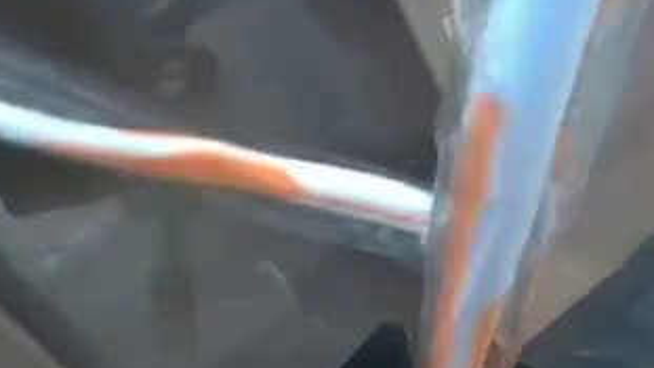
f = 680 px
Can you tell how far the surface at [274, 87] is from the camera? Answer: 173 mm.
Can you tell how far the surface at [3, 318] is from the camera? Answer: 156 mm.
Can you tell how far the surface at [158, 17] is from the camera? Answer: 157 mm.
Can you tell how far the surface at [135, 295] is from the camera? Answer: 168 mm.
Can you tell how far the surface at [85, 135] is from the camera? Answer: 139 mm.
Can you tell how far the surface at [150, 72] is from the camera? Answer: 160 mm.
